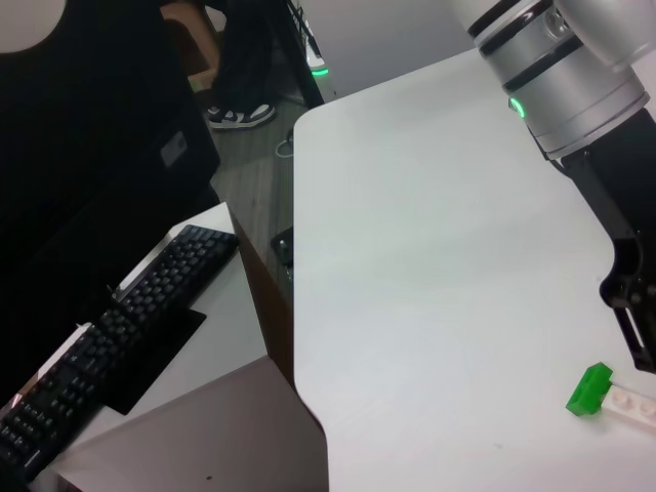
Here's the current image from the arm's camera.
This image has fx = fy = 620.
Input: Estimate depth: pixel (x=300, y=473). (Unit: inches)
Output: 38.3 in.
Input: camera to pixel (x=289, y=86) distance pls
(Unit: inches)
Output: 92.7 in.
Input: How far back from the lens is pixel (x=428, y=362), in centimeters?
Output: 43.5 cm.
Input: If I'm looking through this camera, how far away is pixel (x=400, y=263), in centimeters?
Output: 50.8 cm.
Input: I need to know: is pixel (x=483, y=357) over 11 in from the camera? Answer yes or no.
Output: Yes.
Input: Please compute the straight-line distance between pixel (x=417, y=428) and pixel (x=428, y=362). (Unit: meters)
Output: 0.050 m.
